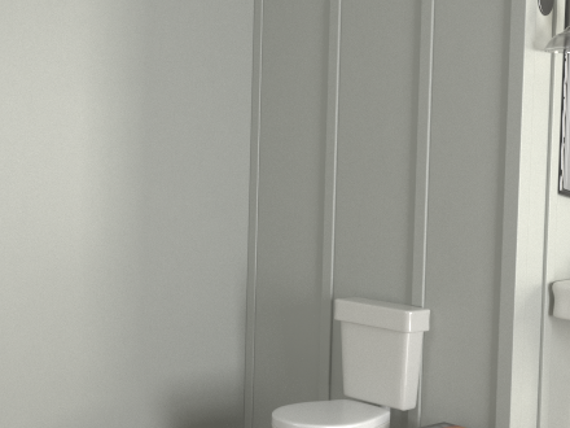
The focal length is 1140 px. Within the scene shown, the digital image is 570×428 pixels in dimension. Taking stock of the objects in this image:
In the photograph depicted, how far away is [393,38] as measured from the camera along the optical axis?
408 centimetres

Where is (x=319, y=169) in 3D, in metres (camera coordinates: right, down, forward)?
(0.12, -0.17, 4.33)

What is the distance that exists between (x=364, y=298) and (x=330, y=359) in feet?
1.01

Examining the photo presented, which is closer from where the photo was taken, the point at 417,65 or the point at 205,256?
the point at 417,65

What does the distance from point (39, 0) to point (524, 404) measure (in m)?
2.06

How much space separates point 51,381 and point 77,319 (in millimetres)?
236

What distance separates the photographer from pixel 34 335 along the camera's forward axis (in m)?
3.86

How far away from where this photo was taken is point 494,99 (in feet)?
12.5

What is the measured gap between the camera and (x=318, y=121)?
170 inches

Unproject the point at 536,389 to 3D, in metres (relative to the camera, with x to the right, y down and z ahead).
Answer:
(0.80, 0.57, 3.93)

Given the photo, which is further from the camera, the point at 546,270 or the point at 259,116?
the point at 259,116

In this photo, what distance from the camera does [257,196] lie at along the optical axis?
455cm

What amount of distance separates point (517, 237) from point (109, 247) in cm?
138

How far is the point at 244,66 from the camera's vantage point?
451cm

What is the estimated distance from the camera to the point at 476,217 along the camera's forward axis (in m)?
3.89

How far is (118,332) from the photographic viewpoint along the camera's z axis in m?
4.13

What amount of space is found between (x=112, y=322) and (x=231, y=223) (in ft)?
2.23

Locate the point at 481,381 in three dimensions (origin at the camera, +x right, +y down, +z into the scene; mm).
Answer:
(624, 544, 3897)

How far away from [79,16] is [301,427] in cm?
157

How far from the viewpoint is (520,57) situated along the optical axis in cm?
375

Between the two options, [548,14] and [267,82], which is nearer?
[548,14]
